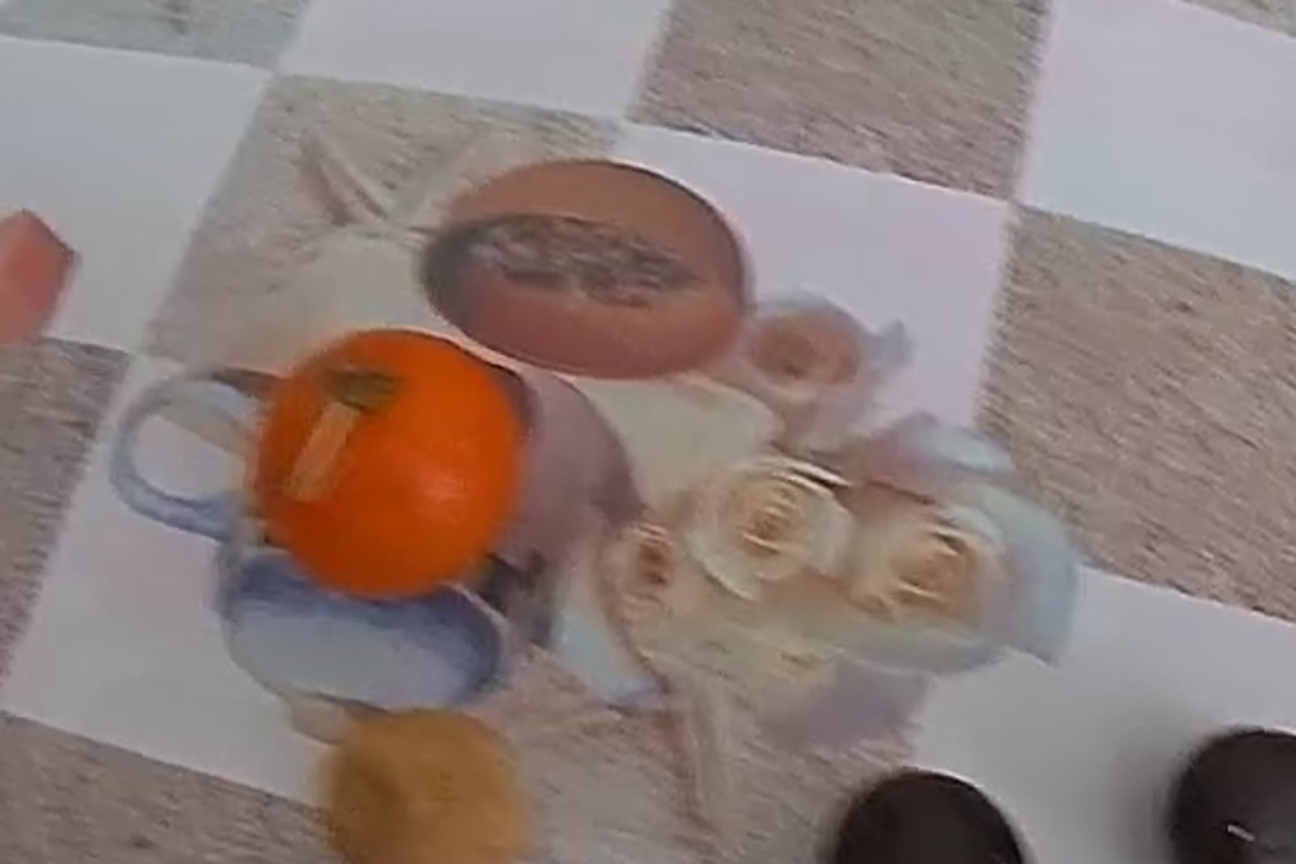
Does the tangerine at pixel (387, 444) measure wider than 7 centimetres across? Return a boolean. False
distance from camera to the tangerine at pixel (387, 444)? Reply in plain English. The tangerine at pixel (387, 444) is at a depth of 0.169 metres.
